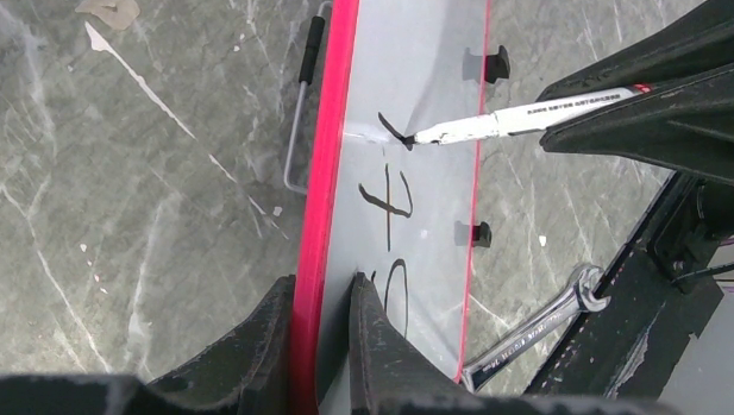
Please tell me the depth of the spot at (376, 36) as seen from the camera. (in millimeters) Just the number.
151
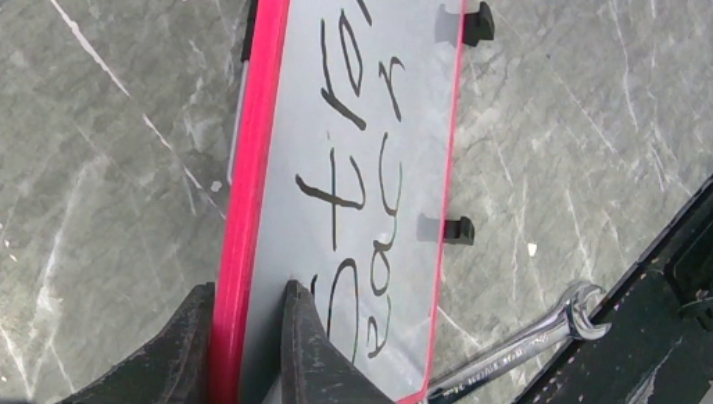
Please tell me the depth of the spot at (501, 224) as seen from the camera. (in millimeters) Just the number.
460
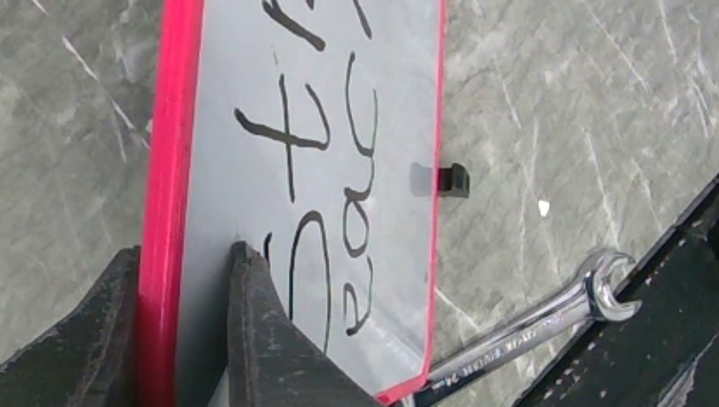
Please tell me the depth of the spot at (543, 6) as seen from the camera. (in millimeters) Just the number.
487
